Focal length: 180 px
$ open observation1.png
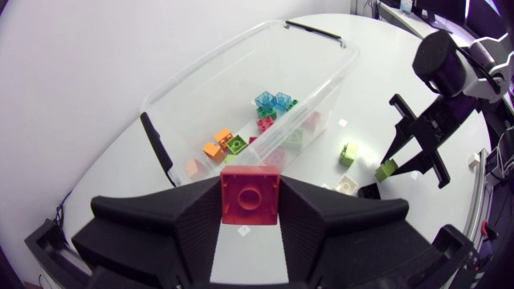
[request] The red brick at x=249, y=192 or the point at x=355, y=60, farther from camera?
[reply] point at x=355, y=60
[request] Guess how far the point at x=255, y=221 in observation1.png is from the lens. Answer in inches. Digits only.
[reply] 3.6
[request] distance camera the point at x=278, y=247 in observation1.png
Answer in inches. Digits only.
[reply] 9.5
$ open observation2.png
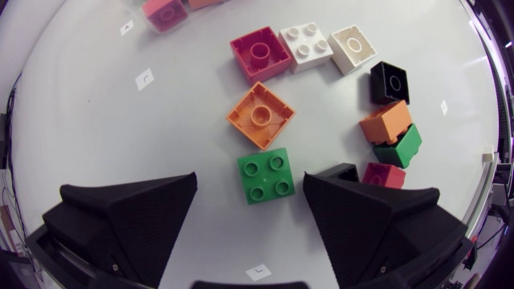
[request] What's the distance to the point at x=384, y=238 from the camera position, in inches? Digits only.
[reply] 1.4
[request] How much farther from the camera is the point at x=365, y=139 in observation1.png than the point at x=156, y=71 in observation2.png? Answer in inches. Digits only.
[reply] 6.7
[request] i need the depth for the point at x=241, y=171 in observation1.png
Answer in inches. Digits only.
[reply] 3.7
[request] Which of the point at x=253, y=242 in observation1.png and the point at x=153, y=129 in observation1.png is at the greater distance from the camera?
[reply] point at x=253, y=242 in observation1.png
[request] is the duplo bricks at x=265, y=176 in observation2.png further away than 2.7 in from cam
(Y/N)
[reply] Y.
